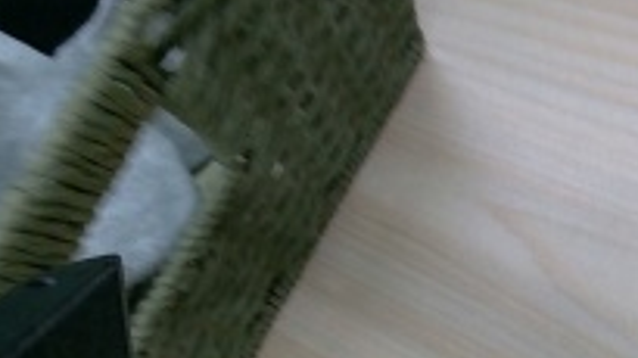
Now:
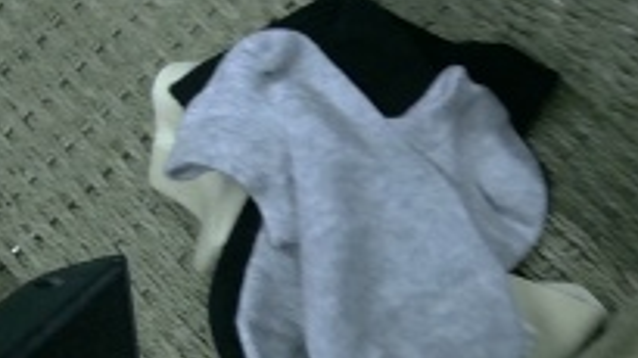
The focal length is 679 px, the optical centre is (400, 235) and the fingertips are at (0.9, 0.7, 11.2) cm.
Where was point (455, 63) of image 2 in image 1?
out of view
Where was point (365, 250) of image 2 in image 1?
[12, 159]
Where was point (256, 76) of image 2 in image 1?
out of view
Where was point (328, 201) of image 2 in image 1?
out of view
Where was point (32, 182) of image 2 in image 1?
out of view
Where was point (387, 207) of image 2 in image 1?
[35, 120]
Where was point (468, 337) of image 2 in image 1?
[138, 209]
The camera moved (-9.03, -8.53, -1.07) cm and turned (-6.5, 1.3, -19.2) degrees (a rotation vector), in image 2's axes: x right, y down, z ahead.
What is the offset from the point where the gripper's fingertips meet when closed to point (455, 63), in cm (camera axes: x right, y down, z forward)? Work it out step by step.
Same point in image 1: out of view, so can't triangulate
Depth by eye ≈ 25.4 cm
Right of the camera = (x - centre x) * depth / focal length = (455 - 400) * 25.4 / 679 = 2.1 cm
Down from the camera = (y - centre y) * depth / focal length = (63 - 235) * 25.4 / 679 = -6.4 cm
From the fingertips = (right, down, depth) - fingertips = (2.1, -6.4, 25.4) - (0.9, 0.7, 11.2) = (1.2, -7.1, 14.2) cm
Would the fingertips close on that exact spot? no
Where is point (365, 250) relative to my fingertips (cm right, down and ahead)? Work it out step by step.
Same point in image 1: (12, 159)
Lens distortion: small
With the camera's turn undone = (12, 159) rotated by (6.5, -1.3, 19.2) degrees = (41, -53)
Shift in x = 41 - 365 = -324 px
Pixels from centre = 41 - 400 = -359 px
Depth = (focal length * move right - pixels from centre * move ahead) / shift = (679 * (-9.03) - (-359) * (-1.07)) / (-324) = (-6131.37 - 384.13) / (-324) = -6515.5 / (-324) = 20.1 cm
Right of the camera = (x - centre x) * depth / focal length = (365 - 400) * 20.1 / 679 = -1.0 cm
Down from the camera = (y - centre y) * depth / focal length = (250 - 235) * 20.1 / 679 = 0.4 cm
From the fingertips = (right, down, depth) - fingertips = (-1.0, 0.4, 20.1) - (0.9, 0.7, 11.2) = (-1.9, -0.3, 8.9) cm
Would the fingertips close on that exact spot? no
